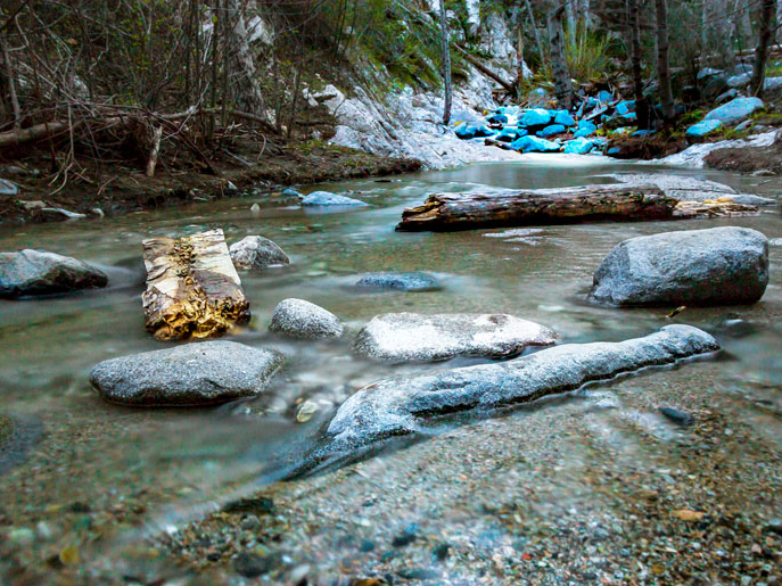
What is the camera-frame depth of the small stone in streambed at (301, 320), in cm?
276.4
